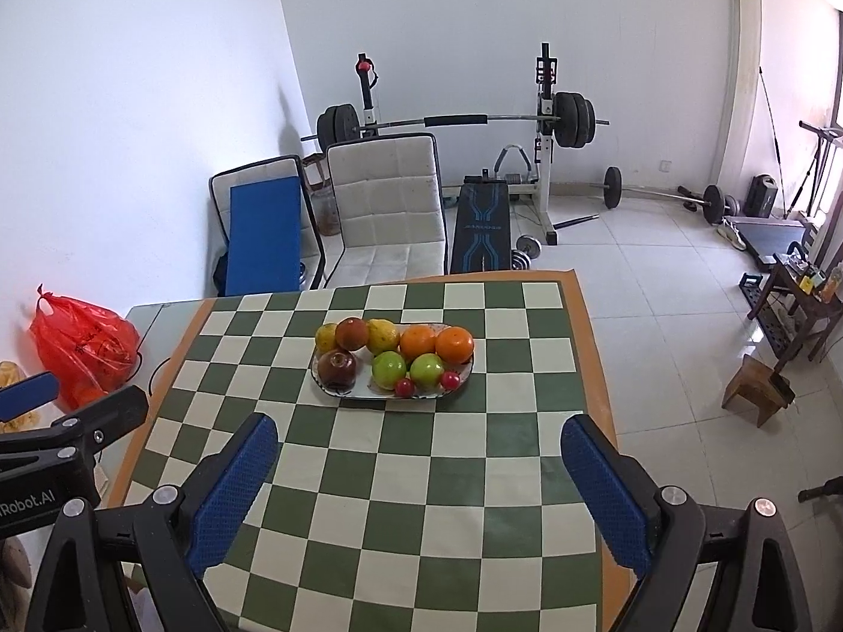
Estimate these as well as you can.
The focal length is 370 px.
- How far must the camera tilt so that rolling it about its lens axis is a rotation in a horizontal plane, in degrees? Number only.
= 44
